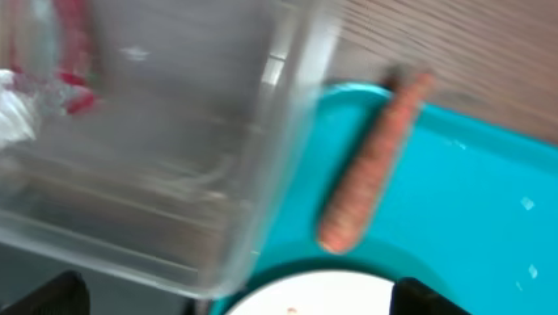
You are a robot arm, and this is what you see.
The orange carrot stick near [360, 188] has a width of 0.02 meters.
Along its longest axis, the orange carrot stick near [360, 188] measures 0.11 meters.
